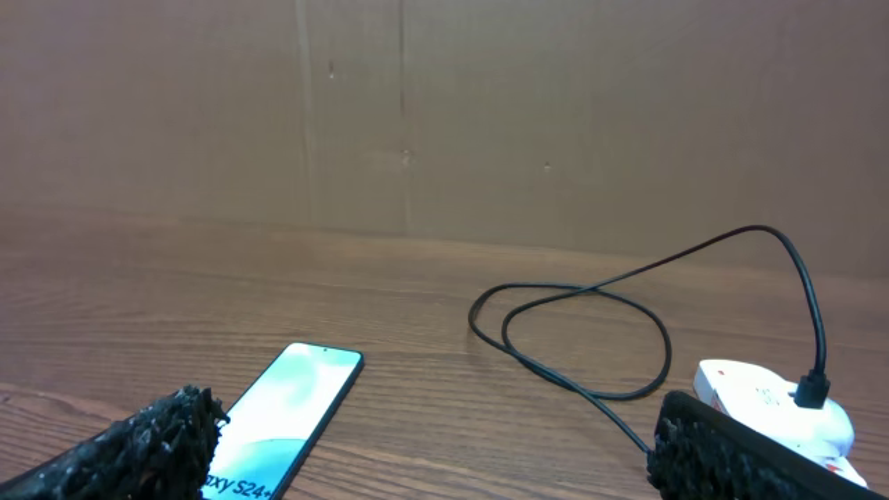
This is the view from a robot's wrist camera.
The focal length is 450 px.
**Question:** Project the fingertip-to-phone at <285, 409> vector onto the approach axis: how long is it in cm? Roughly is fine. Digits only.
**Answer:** 19

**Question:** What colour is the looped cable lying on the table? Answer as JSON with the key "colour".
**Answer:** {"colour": "black"}

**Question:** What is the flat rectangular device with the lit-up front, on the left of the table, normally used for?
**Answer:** Calls, messages and apps

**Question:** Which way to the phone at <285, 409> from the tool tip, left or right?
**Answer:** left

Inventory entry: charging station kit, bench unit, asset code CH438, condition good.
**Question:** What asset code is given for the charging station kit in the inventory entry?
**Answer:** The asset code for the charging station kit is CH438.

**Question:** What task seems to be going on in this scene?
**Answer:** The gripper seems to be getting ready to plug the charging cable into the phone.

